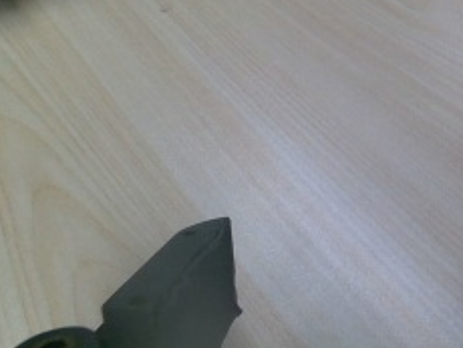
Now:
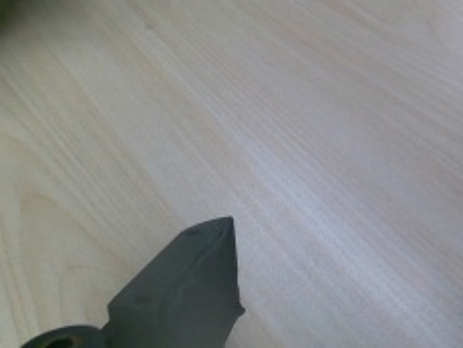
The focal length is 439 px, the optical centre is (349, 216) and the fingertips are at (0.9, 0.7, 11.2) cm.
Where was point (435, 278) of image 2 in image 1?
out of view
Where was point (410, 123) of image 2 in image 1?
[440, 115]
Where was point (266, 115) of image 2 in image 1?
[288, 105]
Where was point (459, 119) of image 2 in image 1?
out of view
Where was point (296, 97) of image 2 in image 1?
[320, 86]
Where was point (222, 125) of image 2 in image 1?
[242, 115]
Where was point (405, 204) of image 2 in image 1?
[437, 201]
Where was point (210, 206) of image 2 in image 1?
[230, 200]
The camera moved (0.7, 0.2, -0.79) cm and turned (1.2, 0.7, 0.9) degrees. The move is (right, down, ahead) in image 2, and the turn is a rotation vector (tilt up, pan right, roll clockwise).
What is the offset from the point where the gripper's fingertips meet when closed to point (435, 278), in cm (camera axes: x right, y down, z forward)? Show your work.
Match in image 1: out of view, so can't triangulate
Estimated depth ≈ 13.1 cm
Right of the camera = (x − centre x) × depth ÷ focal length = (435 − 349) × 13.1 ÷ 439 = 2.6 cm
Down from the camera = (y − centre y) × depth ÷ focal length = (278 − 216) × 13.1 ÷ 439 = 1.9 cm
From the fingertips = (right, down, depth) − fingertips = (2.6, 1.9, 13.1) − (0.9, 0.7, 11.2) = (1.7, 1.2, 1.9) cm
Between the fingers? maybe
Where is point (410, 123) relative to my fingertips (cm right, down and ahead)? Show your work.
Match in image 1: (440, 115)
Lens distortion: small
Without the rotation = (440, 115) rotated by (-1.2, -0.7, -0.9) degrees = (433, 124)
Shift in x = 433 − 410 = 23 px
Pixels from centre = 433 − 349 = 84 px
Depth = (focal length × move right − pixels from centre × move ahead) ÷ shift = (439 × 0.7 − 84 × (-0.79)) ÷ 23 = (307.3 − (-66.36)) ÷ 23 = 373.66 ÷ 23 = 16.2 cm
Right of the camera = (x − centre x) × depth ÷ focal length = (410 − 349) × 16.2 ÷ 439 = 2.3 cm
Down from the camera = (y − centre y) × depth ÷ focal length = (123 − 216) × 16.2 ÷ 439 = -3.4 cm
From the fingertips = (right, down, depth) − fingertips = (2.3, -3.4, 16.2) − (0.9, 0.7, 11.2) = (1.4, -4.1, 5.0) cm
Between the fingers? no
